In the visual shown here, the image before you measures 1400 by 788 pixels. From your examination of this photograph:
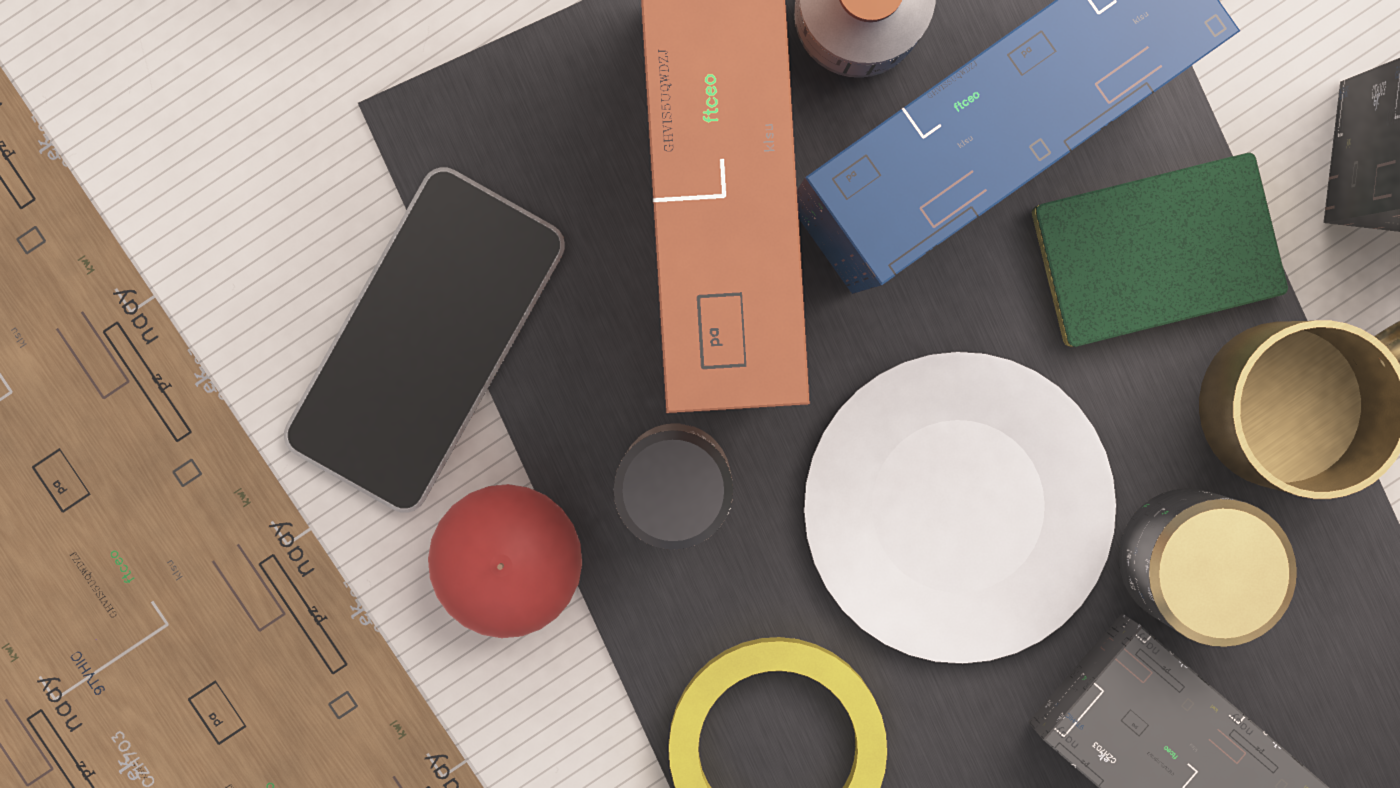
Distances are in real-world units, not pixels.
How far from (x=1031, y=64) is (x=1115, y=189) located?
0.257 m

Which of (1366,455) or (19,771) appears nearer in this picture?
(1366,455)

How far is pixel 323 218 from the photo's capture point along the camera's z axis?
1.682 m

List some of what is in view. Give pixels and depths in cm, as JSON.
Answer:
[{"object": "box", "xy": [997, 127], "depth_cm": 140.5}, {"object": "sponge", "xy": [1159, 250], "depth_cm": 165.2}]

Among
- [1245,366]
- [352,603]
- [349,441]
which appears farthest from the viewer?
[352,603]

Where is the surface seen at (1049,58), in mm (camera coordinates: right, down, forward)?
(141, -135, 1405)

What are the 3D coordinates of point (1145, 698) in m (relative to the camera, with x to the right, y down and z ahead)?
(0.205, 0.140, 1.607)

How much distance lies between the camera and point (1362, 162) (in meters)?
1.597

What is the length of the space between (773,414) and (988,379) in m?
0.105

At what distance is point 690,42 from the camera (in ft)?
4.427

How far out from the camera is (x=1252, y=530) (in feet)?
5.115

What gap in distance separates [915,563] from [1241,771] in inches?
7.33

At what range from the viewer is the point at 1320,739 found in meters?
1.683

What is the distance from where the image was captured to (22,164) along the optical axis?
98.97 inches

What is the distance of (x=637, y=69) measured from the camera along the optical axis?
1.678 m

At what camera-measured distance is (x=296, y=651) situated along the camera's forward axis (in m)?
2.519

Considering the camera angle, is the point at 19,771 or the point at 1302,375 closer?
the point at 1302,375

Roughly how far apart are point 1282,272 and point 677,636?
0.337 m
